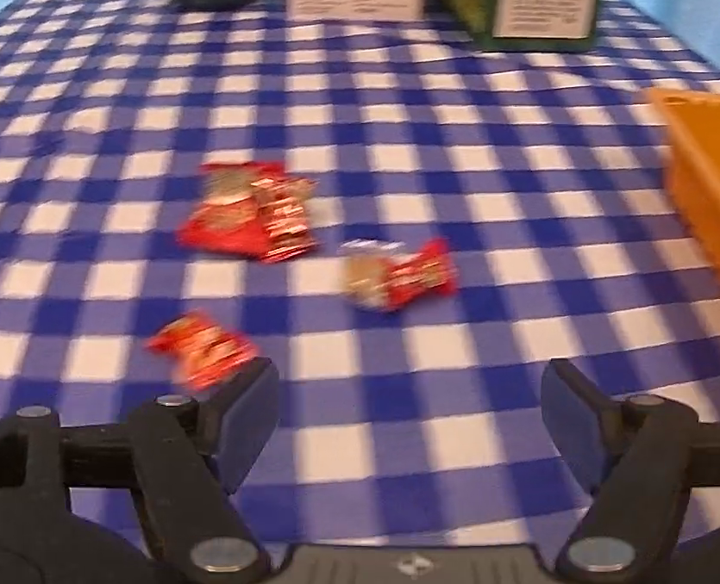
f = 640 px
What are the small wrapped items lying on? A checked tablecloth
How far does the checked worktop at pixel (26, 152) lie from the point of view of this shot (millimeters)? 409mm
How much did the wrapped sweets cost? Can't tell from the photo
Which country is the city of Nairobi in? Nairobi is in Kenya.
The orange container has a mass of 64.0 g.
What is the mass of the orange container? 64.0 g
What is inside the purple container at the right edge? The container at the right edge is orange, not purple, and its contents can't be clearly seen.
